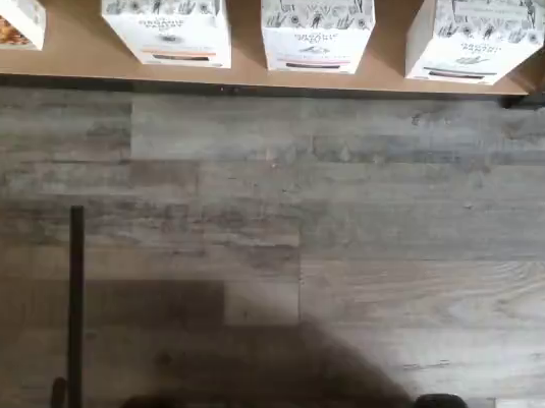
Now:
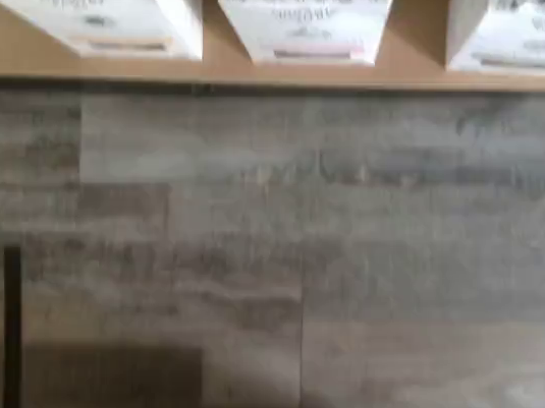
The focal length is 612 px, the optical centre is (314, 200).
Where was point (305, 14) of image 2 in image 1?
[315, 37]
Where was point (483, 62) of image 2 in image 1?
[430, 74]
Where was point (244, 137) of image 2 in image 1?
[256, 126]
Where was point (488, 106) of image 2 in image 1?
[435, 105]
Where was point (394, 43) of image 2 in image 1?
[370, 59]
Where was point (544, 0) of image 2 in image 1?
[468, 31]
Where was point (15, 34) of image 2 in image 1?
[90, 45]
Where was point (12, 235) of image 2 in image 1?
[77, 198]
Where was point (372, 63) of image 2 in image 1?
[353, 73]
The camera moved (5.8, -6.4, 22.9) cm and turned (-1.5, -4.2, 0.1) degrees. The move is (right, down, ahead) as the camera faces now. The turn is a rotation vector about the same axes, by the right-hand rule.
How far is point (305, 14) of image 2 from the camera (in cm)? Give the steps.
Same point in image 1: (315, 37)
Lens distortion: small
Corrected for the turn = (315, 37) rotated by (1.5, 4.2, -0.1) degrees = (360, 19)
Shift in x = 360 - 305 = 55 px
Pixels from centre = 360 - 314 = 46 px
Depth = (focal length * move right - pixels from centre * move ahead) / shift = (612 * 5.8 - 46 * 22.9) / 55 = (3549.6 - 1053.4) / 55 = 2496.2 / 55 = 45.4 cm
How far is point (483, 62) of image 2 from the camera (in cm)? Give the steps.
Same point in image 1: (430, 74)
Lens distortion: small
Corrected for the turn = (430, 74) rotated by (1.5, 4.2, -0.1) degrees = (478, 55)
Shift in y = 55 - 62 = -7 px, too small to triangulate
Depth by eye ≈ 55.5 cm
